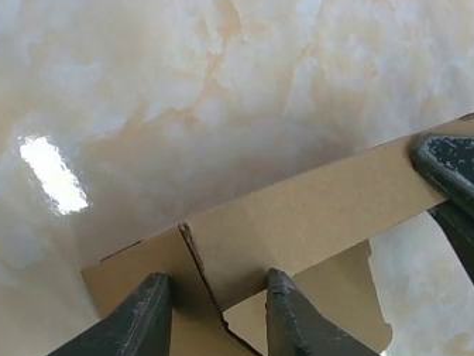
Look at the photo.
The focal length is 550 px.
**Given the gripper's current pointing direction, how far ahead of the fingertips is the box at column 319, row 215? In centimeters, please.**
2.3 centimeters

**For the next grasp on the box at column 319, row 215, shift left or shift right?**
right

